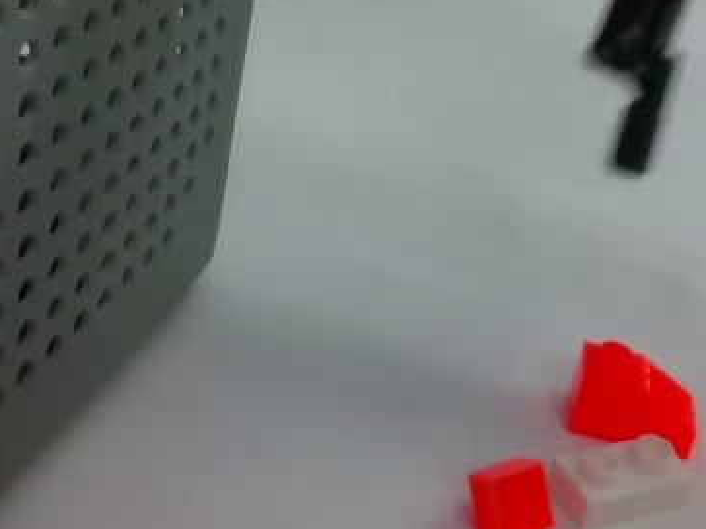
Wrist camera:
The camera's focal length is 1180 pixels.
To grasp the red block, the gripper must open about 3.1 cm.
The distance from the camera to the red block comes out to 30.8 cm.
